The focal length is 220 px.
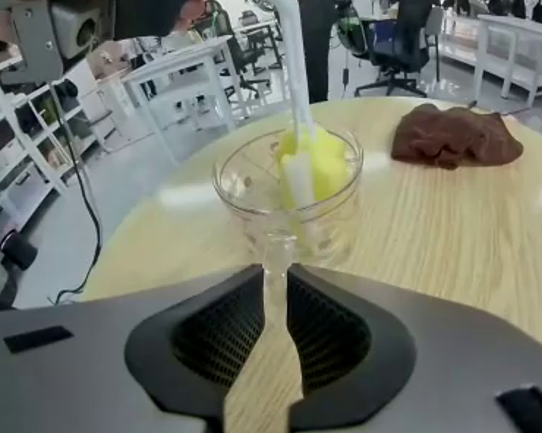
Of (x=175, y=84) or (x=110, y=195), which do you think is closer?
(x=175, y=84)

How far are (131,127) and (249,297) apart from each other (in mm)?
3360

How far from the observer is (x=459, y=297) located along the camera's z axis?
4.95 inches

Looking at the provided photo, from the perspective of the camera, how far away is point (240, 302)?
10.0cm

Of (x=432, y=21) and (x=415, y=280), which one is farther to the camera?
(x=432, y=21)

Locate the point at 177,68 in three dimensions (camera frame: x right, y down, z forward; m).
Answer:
(-0.542, -0.800, 1.004)

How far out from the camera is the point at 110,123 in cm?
252.9

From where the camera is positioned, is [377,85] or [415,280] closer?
[415,280]

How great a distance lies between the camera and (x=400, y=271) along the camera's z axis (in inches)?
5.95

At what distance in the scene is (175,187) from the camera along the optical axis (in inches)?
10.72

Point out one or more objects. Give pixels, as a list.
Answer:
- clear glass cup (289, 198)
- round wooden table (519, 249)

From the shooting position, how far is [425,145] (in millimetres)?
186

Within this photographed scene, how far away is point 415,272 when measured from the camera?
0.481ft

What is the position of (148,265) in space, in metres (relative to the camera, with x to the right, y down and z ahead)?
(-0.116, 0.051, 0.206)

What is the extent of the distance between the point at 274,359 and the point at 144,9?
0.23 m

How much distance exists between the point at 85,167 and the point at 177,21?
3010 mm

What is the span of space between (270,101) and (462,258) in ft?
8.18

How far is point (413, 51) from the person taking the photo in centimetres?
114.2
